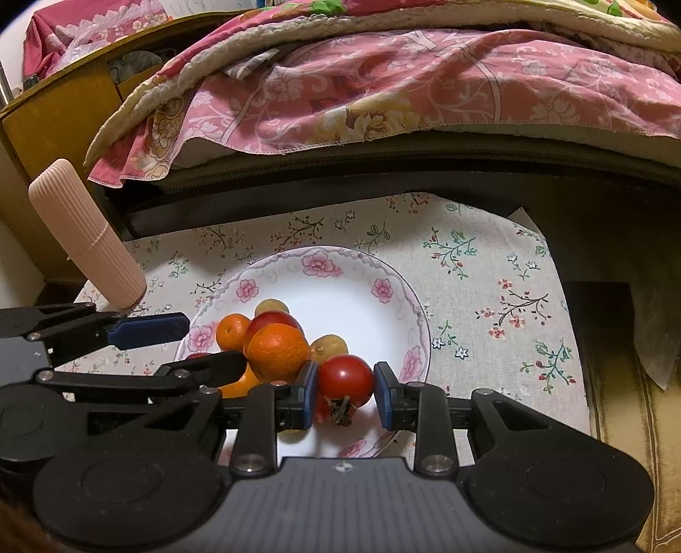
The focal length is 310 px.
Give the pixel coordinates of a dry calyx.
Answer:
(339, 411)

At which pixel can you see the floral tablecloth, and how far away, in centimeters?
(490, 298), 22.6 centimeters

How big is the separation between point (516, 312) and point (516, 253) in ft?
0.200

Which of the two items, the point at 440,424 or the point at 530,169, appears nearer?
the point at 440,424

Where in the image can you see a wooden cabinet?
[55, 119]

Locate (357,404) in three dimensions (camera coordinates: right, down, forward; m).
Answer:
(0.006, 0.049, 0.136)

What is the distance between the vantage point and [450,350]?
0.686 feet

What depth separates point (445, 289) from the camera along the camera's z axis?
0.242 meters

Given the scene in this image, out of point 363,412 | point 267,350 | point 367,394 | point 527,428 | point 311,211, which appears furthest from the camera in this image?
point 311,211

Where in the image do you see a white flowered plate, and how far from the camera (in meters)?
(353, 298), 0.241 meters

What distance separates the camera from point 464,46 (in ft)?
0.627

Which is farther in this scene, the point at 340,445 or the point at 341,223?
the point at 341,223

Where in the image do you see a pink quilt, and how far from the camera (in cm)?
(404, 85), 20.6 cm

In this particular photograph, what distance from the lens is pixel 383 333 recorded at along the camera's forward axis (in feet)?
0.712

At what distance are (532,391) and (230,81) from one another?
0.370m

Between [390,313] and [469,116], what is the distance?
0.585ft

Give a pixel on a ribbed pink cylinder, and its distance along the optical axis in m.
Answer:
[85, 238], 0.240 m

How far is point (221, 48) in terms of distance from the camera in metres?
0.220

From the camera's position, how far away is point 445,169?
0.260m

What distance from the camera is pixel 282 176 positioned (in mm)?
303

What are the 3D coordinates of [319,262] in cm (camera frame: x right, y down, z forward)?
(-2.0, -2.6, 25.5)

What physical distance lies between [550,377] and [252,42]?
36.9 cm

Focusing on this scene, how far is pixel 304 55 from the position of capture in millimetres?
230
